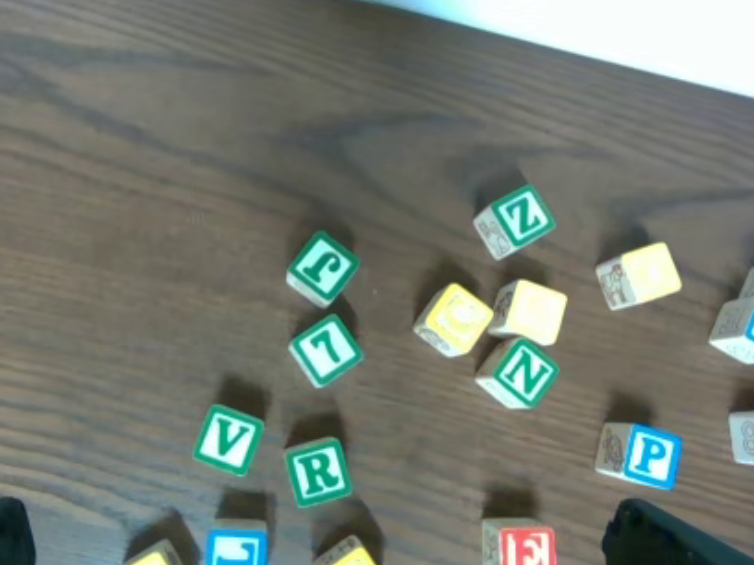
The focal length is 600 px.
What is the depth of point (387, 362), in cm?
36.1
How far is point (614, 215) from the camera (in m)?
0.385
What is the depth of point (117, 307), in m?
0.353
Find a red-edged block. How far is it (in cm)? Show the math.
Location: (516, 538)
Opposite edges: (483, 552), (555, 552)
Size in pixels = 555 − 483 = 72 px
Physical size ≈ 3.8 cm
Distance from the camera = focal length × physical size / size in pixels = 600 × 3.8 / 72 = 31.7 cm
